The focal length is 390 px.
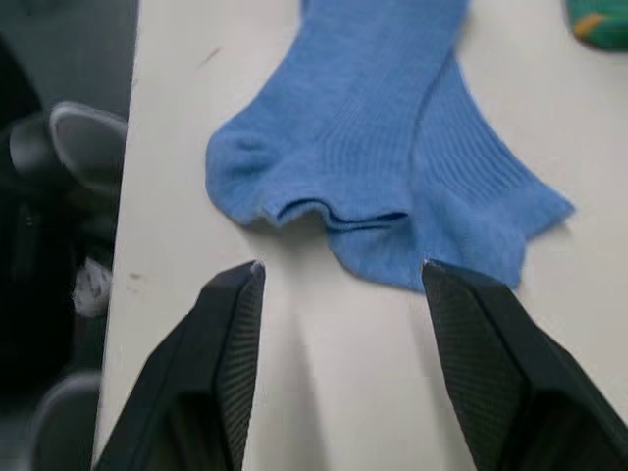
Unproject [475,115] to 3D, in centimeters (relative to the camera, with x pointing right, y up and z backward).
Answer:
(7.7, 5.7, -18.2)

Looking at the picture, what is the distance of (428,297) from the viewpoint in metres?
0.109

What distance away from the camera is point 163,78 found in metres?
0.199

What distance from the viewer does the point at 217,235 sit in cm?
15.7

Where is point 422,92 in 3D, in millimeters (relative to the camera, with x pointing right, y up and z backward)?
(53, 69, -187)

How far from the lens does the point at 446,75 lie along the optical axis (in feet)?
0.636

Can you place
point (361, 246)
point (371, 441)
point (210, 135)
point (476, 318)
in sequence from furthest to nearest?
point (210, 135), point (361, 246), point (371, 441), point (476, 318)

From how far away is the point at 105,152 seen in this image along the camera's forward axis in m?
0.352

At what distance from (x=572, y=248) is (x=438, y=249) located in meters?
0.057

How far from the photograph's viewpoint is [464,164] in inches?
6.60

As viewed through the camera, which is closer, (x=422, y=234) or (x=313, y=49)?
(x=422, y=234)

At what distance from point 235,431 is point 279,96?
6.16 inches

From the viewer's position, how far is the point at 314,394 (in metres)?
0.131

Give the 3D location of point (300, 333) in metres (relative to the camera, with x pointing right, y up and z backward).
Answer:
(-0.005, -0.036, -0.140)

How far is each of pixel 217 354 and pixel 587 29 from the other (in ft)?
0.849

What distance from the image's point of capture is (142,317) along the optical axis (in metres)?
0.144

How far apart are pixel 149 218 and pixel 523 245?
153 mm

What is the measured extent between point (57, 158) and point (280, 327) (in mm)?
292

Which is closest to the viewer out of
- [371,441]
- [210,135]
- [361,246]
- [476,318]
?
[476,318]

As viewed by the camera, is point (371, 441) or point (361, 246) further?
point (361, 246)

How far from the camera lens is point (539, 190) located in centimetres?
16.0

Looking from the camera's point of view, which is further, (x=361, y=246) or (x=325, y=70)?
(x=325, y=70)

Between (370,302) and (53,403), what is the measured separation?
23.8 centimetres
